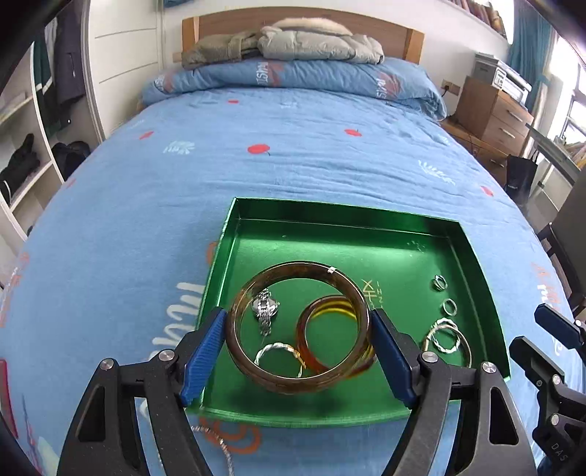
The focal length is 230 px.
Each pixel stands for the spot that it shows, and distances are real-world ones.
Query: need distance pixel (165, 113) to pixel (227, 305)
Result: 80.2 cm.
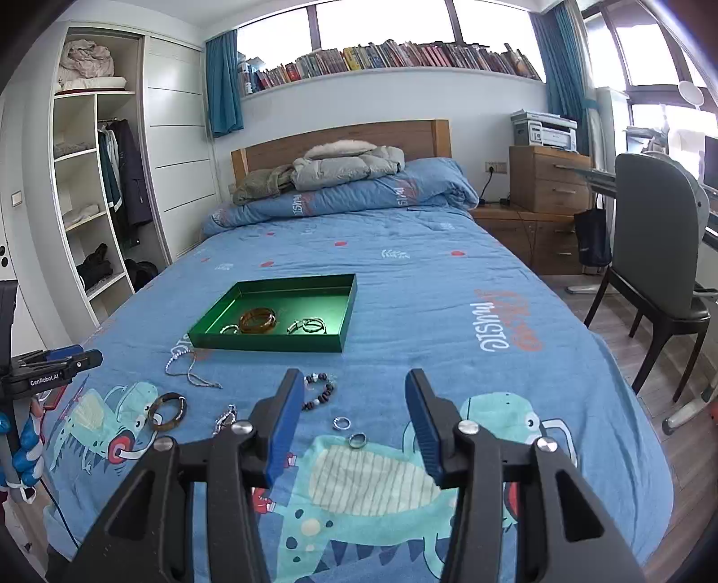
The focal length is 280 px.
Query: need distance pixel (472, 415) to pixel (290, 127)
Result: 204.8 cm.
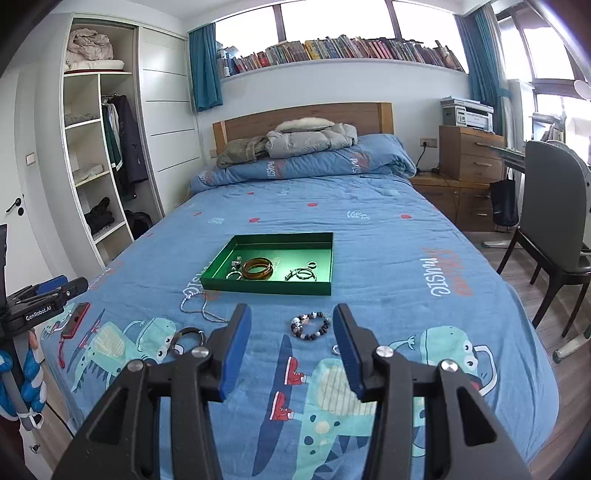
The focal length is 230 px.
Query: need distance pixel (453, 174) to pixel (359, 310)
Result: 169.6 cm.
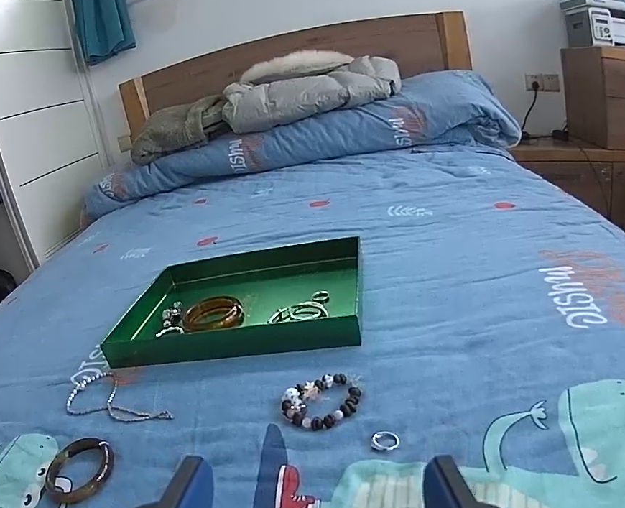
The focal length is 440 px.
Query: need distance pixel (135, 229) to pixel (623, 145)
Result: 179.0 cm.
